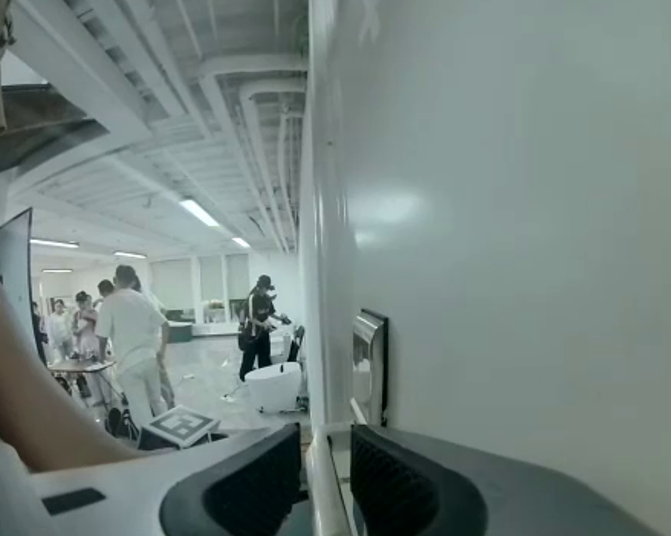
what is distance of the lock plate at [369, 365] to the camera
Roughly 18.4 centimetres
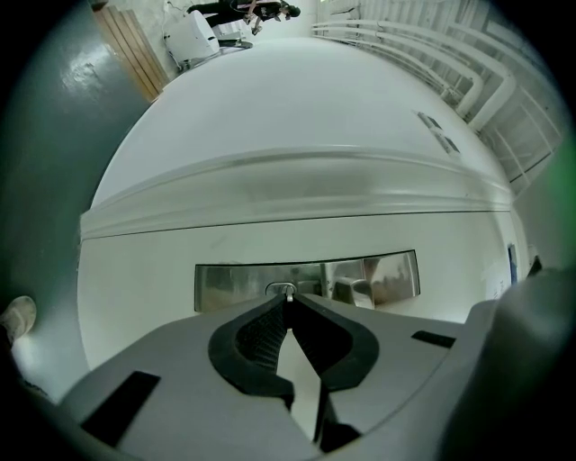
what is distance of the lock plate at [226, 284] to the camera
Roughly 16.5 centimetres
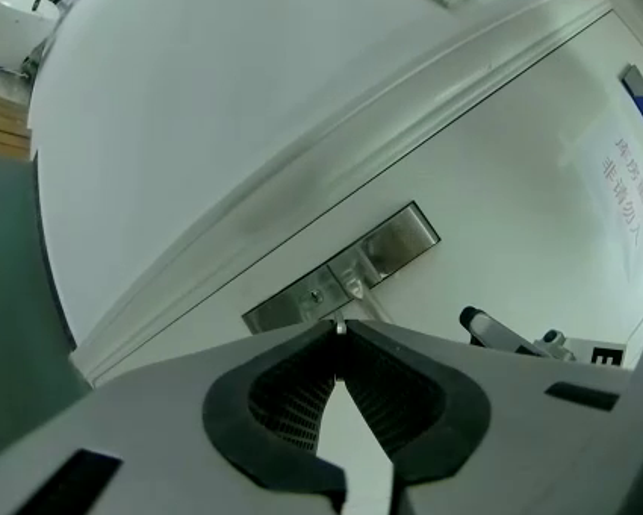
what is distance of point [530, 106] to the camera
Roughly 23.4 centimetres
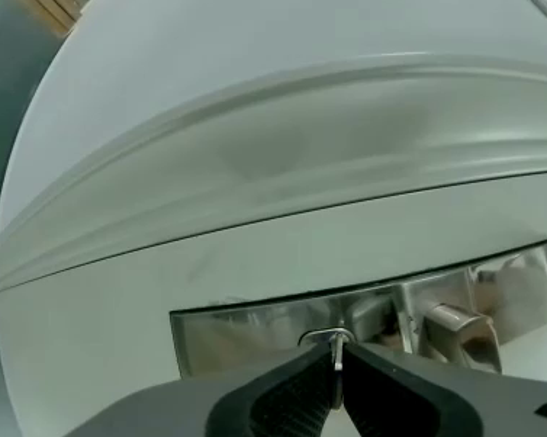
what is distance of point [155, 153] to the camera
Roughly 19.2 centimetres
